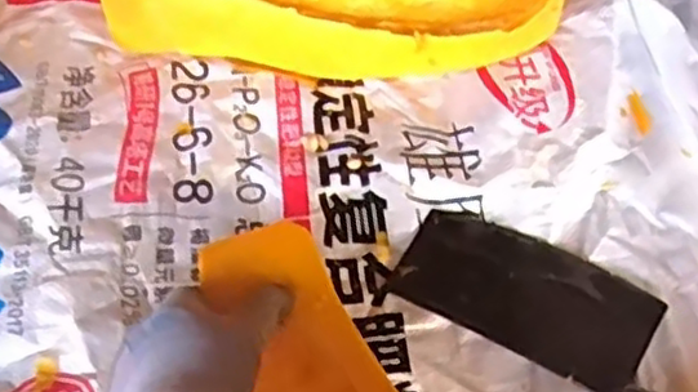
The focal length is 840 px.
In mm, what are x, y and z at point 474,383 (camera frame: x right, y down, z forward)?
(81, 122, 543)

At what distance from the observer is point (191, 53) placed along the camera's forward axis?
2.201 feet

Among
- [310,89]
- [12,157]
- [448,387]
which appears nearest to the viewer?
[448,387]

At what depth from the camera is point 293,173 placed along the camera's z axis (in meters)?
0.610

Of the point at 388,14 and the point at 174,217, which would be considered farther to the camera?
the point at 388,14

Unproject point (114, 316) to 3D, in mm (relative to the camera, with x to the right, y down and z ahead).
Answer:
(-149, 76, 531)

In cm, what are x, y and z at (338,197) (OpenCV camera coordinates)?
(-0.7, 0.1, 60.5)

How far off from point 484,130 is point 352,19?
141 millimetres

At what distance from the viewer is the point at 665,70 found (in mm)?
672

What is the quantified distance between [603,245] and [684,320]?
73 mm

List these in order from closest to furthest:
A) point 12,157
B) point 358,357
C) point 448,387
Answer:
point 358,357 → point 448,387 → point 12,157

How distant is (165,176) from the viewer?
0.600 m

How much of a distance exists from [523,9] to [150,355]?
39.6cm

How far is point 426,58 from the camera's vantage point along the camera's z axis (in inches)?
26.27

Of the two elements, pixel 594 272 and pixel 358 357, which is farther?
pixel 594 272

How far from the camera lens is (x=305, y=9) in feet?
2.201

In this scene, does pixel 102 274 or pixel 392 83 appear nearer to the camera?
pixel 102 274

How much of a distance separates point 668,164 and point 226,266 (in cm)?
33.8

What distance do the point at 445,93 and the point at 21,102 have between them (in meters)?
0.322

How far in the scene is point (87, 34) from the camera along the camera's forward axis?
677 millimetres

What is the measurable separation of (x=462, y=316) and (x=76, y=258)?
0.258 metres

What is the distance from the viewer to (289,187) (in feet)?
1.986

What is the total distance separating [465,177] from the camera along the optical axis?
61.2cm
